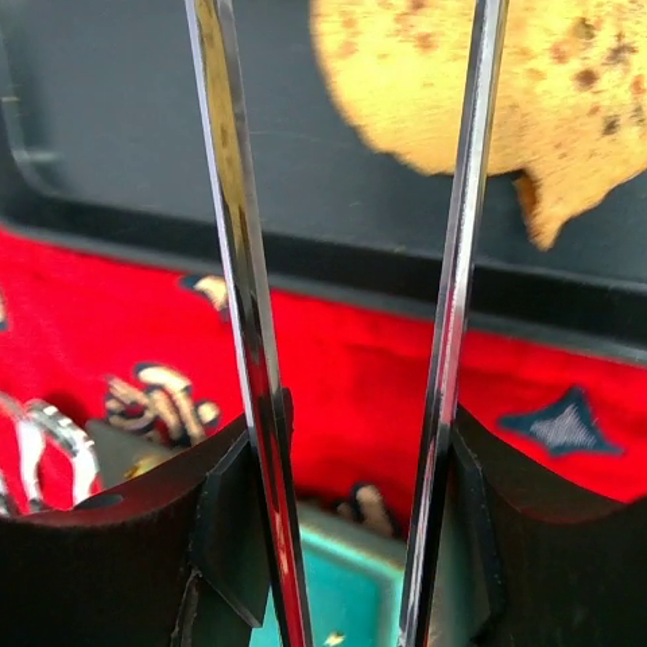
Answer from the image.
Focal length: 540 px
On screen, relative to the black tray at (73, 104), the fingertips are lower.
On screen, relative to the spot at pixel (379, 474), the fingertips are higher.
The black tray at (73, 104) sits 19.1 cm from the gripper's fingertips.
